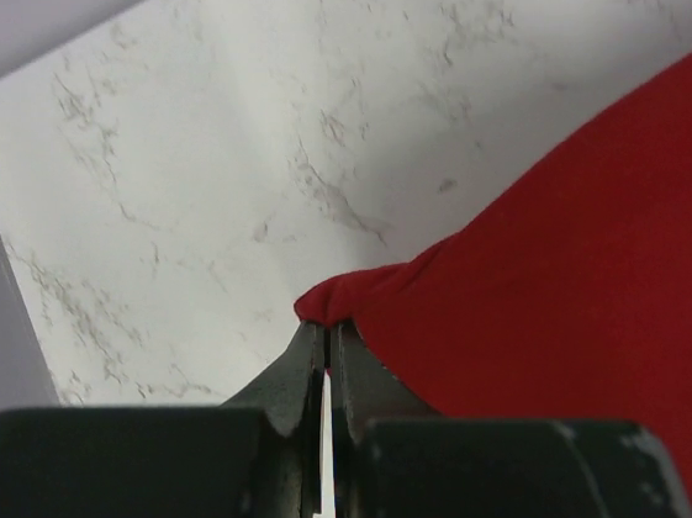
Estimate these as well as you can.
From the viewpoint of this photo, the spot at (x=592, y=88) is 25.1 centimeters away.
In this image, the depth of the spot at (x=11, y=400) is roughly 34.1 centimeters.
The direct distance between the spot at (x=350, y=20) and the spot at (x=284, y=36) works out to 3.9 centimeters.
The spot at (x=284, y=36) lies at roughly 27.8 centimeters from the camera.
Looking through the camera, the spot at (x=274, y=99) is about 28.1 centimeters away.
The spot at (x=629, y=31) appears at a camera distance of 24.6 centimeters.
Seen from the camera, the spot at (x=350, y=20) lies at a depth of 27.0 centimeters.
